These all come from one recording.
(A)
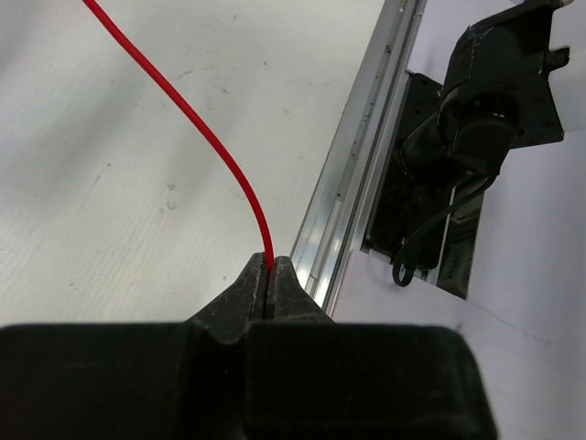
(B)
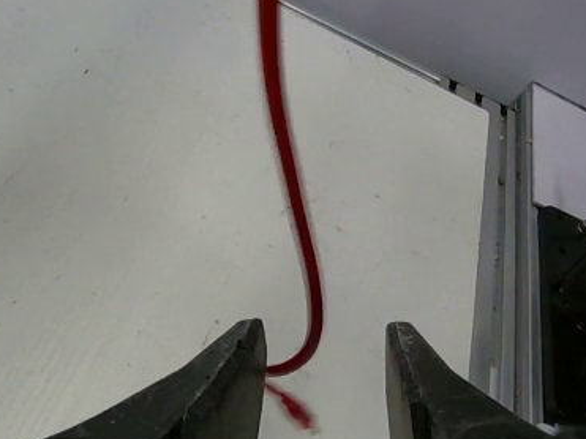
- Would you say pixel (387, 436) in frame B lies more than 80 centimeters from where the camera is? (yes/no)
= No
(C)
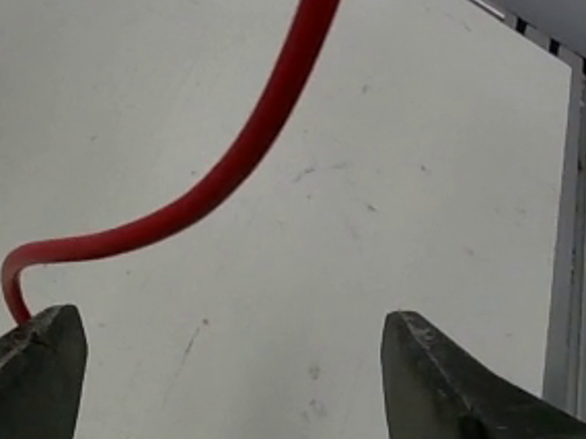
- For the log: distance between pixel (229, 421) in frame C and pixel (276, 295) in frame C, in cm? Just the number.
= 6.2
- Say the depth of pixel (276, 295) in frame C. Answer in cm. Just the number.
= 33.4
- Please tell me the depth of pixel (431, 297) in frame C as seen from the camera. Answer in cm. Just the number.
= 37.5
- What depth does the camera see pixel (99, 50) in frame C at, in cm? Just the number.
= 37.0
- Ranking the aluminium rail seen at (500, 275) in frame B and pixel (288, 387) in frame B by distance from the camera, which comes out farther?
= aluminium rail seen at (500, 275) in frame B
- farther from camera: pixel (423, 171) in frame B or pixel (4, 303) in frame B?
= pixel (423, 171) in frame B
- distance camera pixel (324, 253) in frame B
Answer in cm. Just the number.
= 39.6
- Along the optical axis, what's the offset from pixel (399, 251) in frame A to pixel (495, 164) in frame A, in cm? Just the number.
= -4.7
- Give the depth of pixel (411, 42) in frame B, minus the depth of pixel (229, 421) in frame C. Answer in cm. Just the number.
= 34.3
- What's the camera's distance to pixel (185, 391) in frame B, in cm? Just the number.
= 9.8
